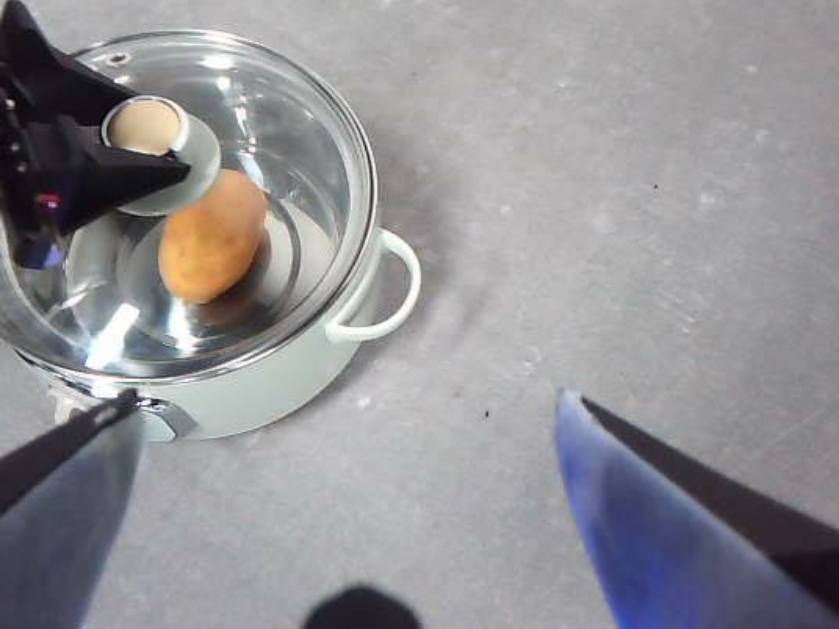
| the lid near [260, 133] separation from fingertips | 14.5 in |
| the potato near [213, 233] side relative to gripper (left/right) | left |
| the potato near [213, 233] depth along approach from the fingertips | 11.8 in |
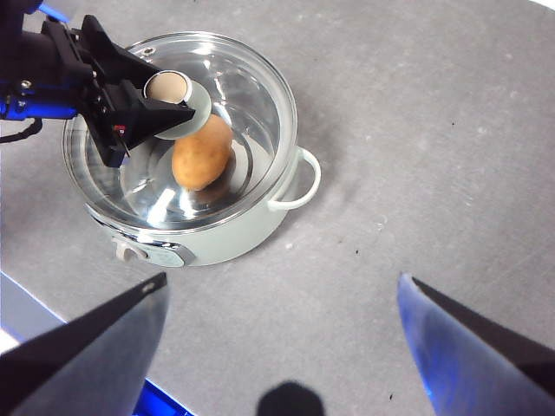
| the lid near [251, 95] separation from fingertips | 13.8 in |
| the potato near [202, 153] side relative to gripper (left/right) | left |
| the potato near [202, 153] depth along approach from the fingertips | 11.9 in |
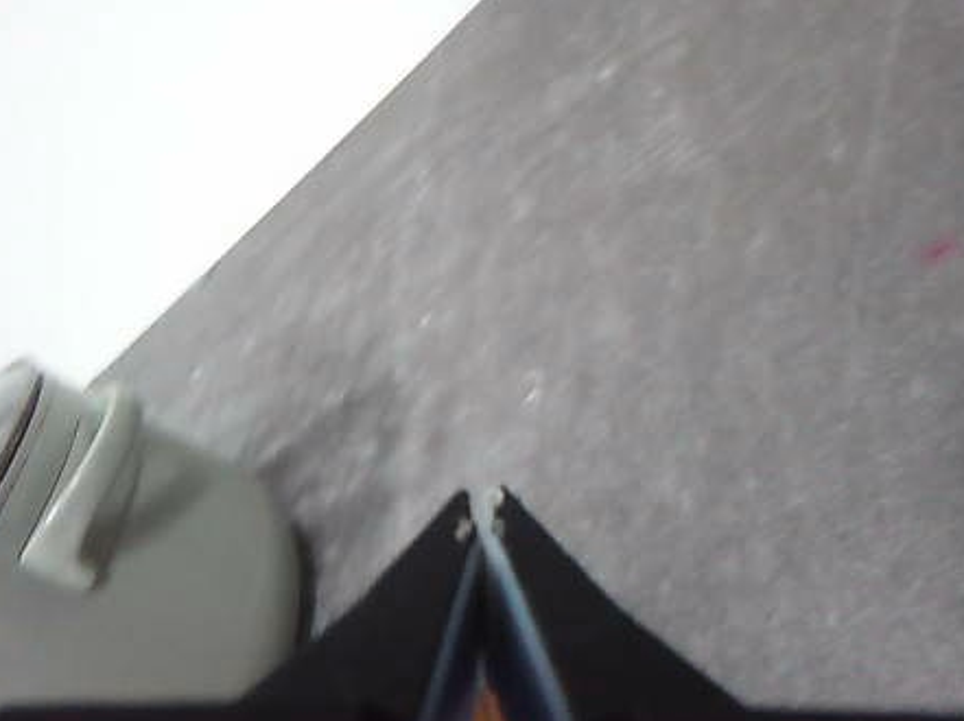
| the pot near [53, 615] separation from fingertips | 9.2 in |
